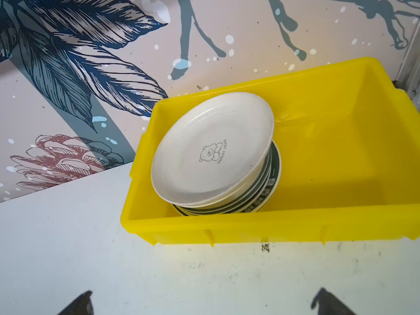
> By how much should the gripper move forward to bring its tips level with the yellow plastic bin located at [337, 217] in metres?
Along the gripper's pointing direction, the yellow plastic bin located at [337, 217] lies ahead of the fingertips by 0.121 metres.
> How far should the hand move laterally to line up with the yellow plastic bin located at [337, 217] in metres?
The left/right displacement of the yellow plastic bin located at [337, 217] relative to the tool tip is 0.135 metres to the right.
